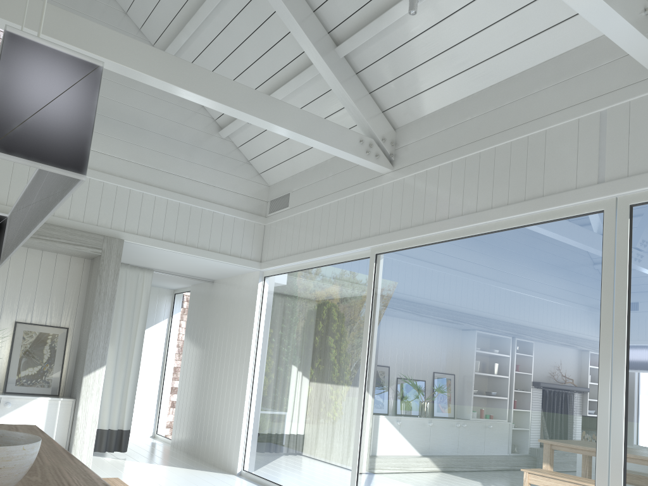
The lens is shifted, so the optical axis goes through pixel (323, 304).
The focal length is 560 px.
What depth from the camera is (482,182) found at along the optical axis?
13.4 feet

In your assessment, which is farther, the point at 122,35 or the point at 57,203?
the point at 122,35

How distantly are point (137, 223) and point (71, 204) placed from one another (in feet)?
2.19

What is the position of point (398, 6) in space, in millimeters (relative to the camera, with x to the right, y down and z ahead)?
(540, -2149, 4020)

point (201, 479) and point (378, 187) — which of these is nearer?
point (378, 187)

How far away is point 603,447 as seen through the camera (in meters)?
3.10

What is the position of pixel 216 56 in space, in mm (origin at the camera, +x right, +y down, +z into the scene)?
(-1086, -2513, 5648)

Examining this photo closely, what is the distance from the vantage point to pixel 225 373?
7.09 m

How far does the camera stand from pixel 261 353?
654cm

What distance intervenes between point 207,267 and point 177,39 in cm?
253

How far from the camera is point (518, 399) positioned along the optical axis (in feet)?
11.8

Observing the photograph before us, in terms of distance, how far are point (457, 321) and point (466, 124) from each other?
1530 millimetres

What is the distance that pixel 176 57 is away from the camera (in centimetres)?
383

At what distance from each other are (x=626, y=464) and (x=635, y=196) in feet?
4.88

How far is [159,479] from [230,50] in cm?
440

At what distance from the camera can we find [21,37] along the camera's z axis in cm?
118

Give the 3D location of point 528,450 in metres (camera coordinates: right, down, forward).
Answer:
(1.28, 0.92, 3.49)

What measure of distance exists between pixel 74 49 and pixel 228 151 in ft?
10.3

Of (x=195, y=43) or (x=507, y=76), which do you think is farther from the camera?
(x=195, y=43)

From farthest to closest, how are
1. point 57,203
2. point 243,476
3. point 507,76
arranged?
point 243,476 > point 507,76 > point 57,203

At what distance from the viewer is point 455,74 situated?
426 cm

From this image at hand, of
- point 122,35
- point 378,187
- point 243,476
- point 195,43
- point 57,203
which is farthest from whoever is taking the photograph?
point 243,476

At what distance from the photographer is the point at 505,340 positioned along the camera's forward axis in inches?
148
